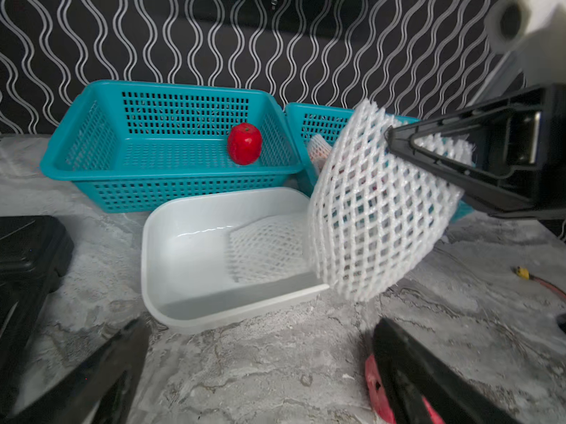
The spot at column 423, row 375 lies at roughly 2.9 inches from the camera.
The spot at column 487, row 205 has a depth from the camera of 6.6 inches.
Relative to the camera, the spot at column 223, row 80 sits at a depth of 18.7 inches.
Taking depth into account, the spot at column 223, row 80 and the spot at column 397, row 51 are 15.8 inches apart.
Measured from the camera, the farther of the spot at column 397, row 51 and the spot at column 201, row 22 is the spot at column 397, row 51.
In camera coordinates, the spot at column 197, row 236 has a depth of 14.2 inches.
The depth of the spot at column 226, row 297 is 12.4 inches.
